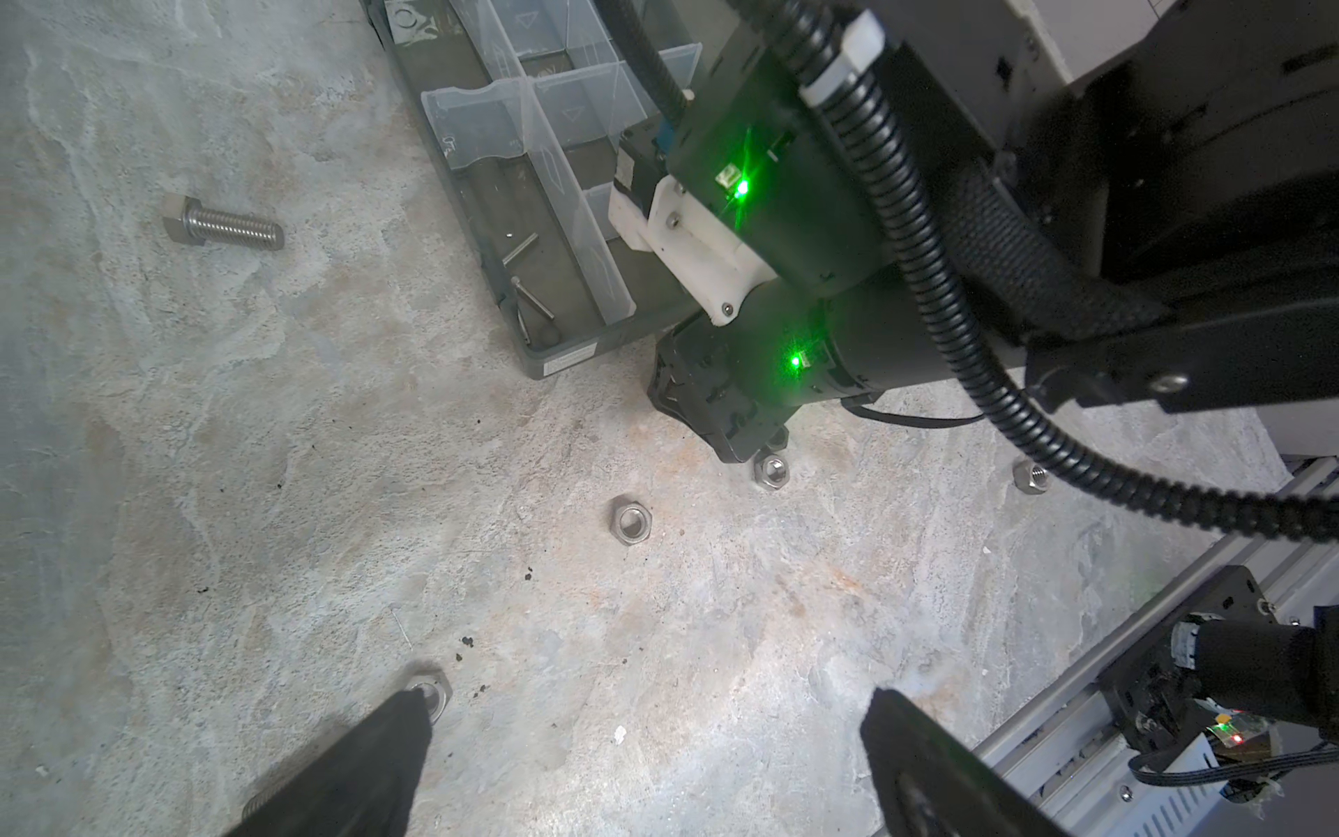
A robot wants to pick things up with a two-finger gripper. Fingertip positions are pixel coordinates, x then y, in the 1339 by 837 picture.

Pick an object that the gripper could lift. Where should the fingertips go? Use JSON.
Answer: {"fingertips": [[233, 195], [233, 265]]}

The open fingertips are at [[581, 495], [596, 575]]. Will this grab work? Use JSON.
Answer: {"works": false, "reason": "misses"}

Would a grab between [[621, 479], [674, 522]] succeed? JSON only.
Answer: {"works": false, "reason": "slips"}

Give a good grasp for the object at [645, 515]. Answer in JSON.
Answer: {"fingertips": [[623, 486], [638, 564]]}

